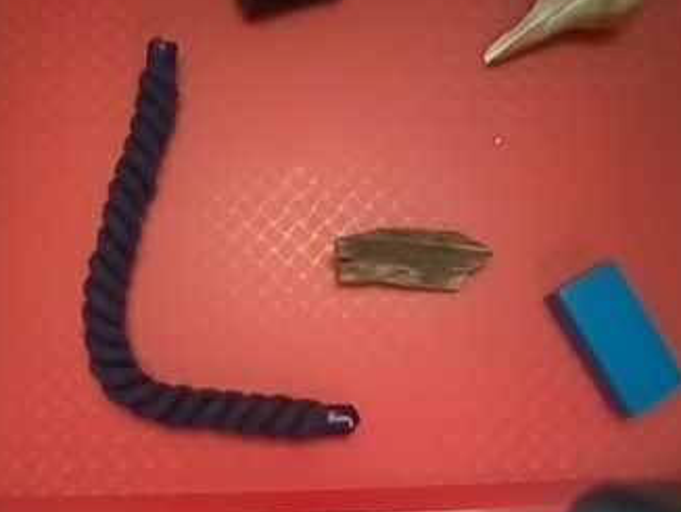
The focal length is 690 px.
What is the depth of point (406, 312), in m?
0.280
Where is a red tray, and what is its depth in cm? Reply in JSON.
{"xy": [303, 506], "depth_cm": 26.7}
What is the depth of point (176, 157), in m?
0.284
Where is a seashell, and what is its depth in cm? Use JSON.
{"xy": [573, 5], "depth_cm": 28.1}
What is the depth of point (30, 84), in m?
0.286
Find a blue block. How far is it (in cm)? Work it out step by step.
Pixel: (615, 337)
Edges: (577, 276), (656, 404)
Span in pixels = sqrt((656 - 577)^2 + (404 - 276)^2) = 150 px
Real span: about 6.0 cm
Depth = focal length * real span / span in pixels = 690 * 6.0 / 150 = 27.6 cm
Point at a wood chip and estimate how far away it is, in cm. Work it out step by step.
Pixel: (410, 262)
Edges: (334, 254), (486, 263)
Span in pixels = sqrt((486 - 334)^2 + (263 - 254)^2) = 152 px
Real span: about 6.1 cm
Depth = focal length * real span / span in pixels = 690 * 6.1 / 152 = 27.7 cm
